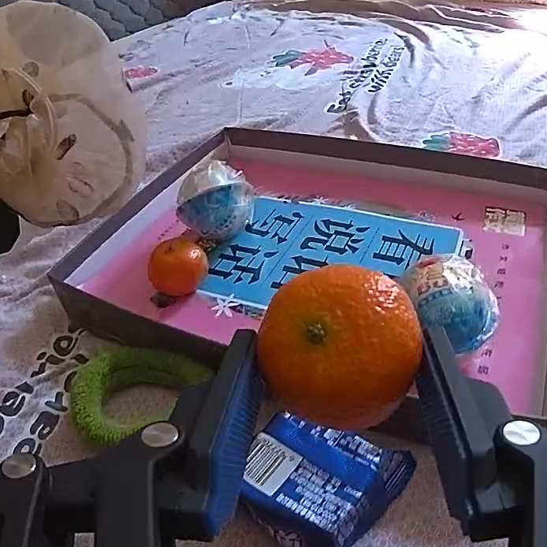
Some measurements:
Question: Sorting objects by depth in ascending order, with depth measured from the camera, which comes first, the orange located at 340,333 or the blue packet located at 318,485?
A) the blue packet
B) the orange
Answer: B

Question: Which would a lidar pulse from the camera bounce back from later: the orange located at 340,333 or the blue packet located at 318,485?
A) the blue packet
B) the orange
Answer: A

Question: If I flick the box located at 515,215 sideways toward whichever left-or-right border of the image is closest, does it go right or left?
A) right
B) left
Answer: A

